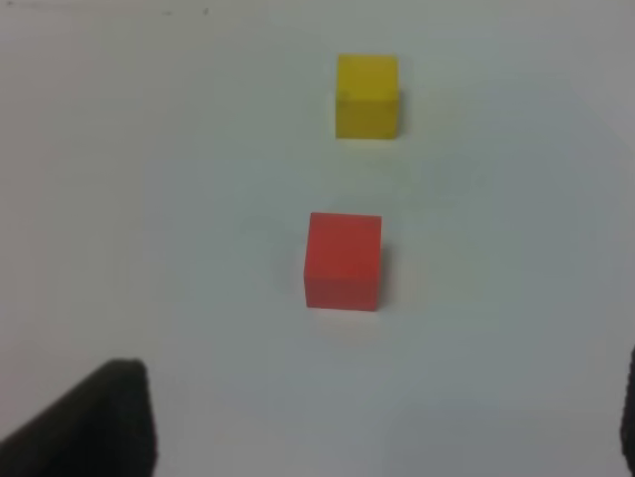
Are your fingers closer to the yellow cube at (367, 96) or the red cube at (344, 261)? Between the yellow cube at (367, 96) and the red cube at (344, 261), the closer to the fingers is the red cube.
